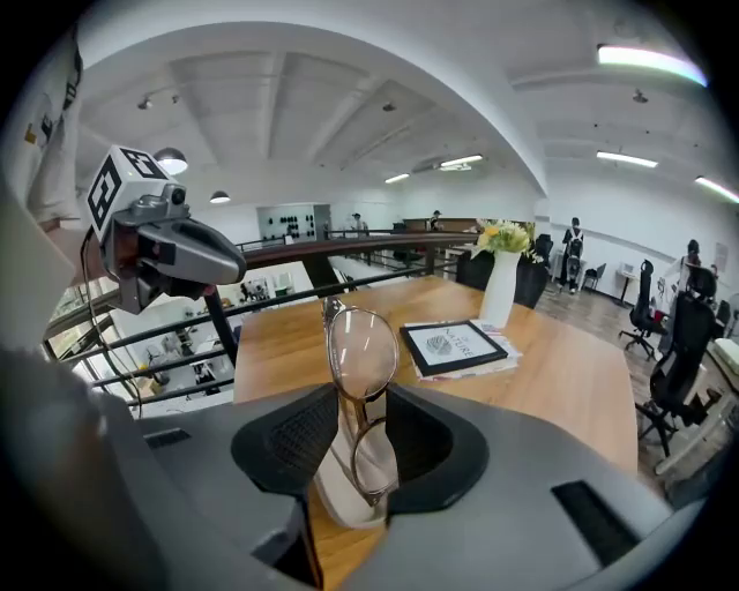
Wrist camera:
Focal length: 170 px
### Can you tell how far point (513, 204) is from the camera (inches)? Just the number.
148.2

### depth of point (247, 356)
In inches, please. Just the number.
15.0

### What's the 3D distance point (230, 335) to point (524, 318) (inches)? Just the number.
47.6

### Of point (367, 299) and point (239, 239), which one is farther from the camera?
point (239, 239)

### Depth estimate for point (524, 318), please. In inches, please. Just the number.
20.6

### Find the depth of point (522, 304). In inches, please. Just the number.
25.4

### From where this photo was taken, how far away is point (230, 335) (inches)? Just the number.
25.6

